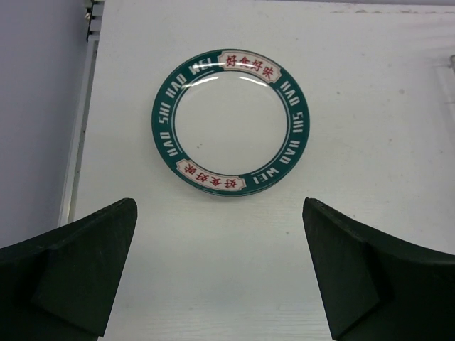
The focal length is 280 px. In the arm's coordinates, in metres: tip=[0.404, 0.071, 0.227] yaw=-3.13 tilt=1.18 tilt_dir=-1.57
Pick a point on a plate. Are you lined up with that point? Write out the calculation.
Plate: pixel (231, 116)
Going straight down, the gripper lands at: (223, 236)
Gap right in the picture ≈ 0.011 m
Gap up in the picture ≈ 0.160 m
Picture right, in the arm's axes = (cos(yaw), sin(yaw)) = (cos(-3.13), sin(-3.13)) = (-1.000, -0.012)
Picture up, in the arm's axes = (-sin(yaw), cos(yaw)) = (0.012, -1.000)
Move = gap right · picture right + gap up · picture up = 0.011 · (-1.000, -0.012) + 0.160 · (0.012, -1.000) = (-0.009, -0.160) m
New position = tip + move = (0.404, 0.071) + (-0.009, -0.160) = (0.395, -0.089) m
Length of the move = √((-0.009)² + (-0.160)²) = 0.160 m
Lined up (within 0.02 m)? 0.160 ≥ 0.02, so no
